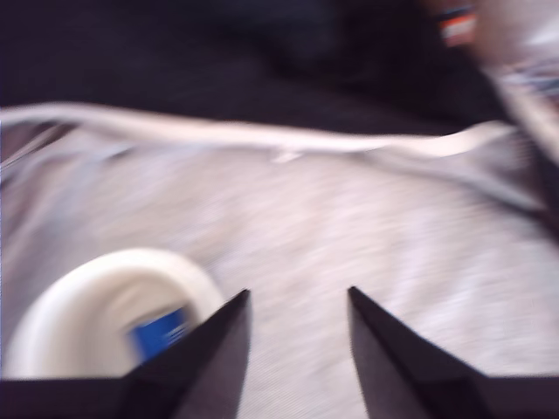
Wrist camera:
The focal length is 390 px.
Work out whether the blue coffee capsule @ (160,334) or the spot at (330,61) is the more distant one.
That's the spot at (330,61).
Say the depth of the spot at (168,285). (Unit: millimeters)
Its depth is about 243 millimeters.
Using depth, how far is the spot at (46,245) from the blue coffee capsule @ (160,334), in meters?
I'd say 0.087 meters.
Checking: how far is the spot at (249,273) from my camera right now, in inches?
It's roughly 10.2 inches from the lens.
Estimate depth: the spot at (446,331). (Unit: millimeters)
It's roughly 274 millimeters from the lens.
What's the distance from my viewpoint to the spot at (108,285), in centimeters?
Estimated at 21.0 centimeters.
